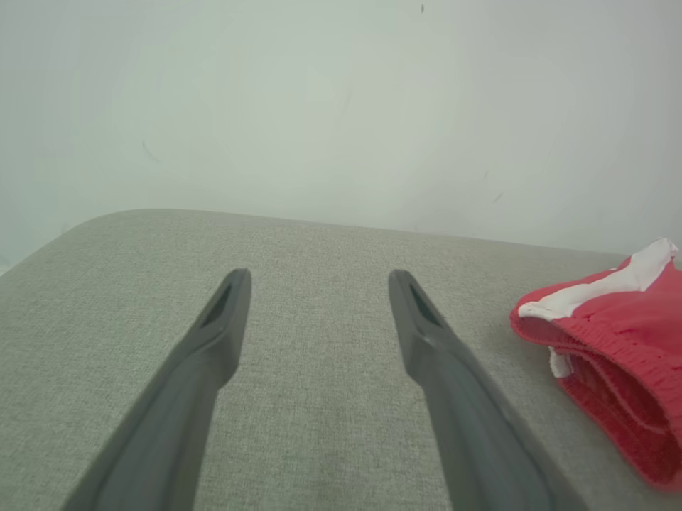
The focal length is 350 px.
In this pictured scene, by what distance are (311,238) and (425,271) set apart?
120 mm

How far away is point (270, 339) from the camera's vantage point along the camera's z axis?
23.3 cm

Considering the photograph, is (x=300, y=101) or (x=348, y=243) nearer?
(x=348, y=243)

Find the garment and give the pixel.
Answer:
[655,341]

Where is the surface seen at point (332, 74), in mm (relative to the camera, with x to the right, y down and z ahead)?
(-12, -259, 502)

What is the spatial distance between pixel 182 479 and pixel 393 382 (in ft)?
0.567

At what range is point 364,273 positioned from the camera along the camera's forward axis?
316 millimetres

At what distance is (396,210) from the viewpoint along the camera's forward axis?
1.967 ft

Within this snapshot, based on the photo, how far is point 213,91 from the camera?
50.8cm

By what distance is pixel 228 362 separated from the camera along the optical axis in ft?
0.272

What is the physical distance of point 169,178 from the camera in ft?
1.853

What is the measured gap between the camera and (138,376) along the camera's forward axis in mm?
198

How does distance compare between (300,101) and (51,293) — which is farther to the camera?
(300,101)

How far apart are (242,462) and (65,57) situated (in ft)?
2.063

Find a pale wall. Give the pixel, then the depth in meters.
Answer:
(307, 107), 0.521 meters

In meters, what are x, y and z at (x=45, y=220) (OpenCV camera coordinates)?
(-0.563, -0.069, 0.601)

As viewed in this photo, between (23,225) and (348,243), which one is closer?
(348,243)

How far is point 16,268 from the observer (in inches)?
11.31

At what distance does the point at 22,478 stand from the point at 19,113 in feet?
2.058
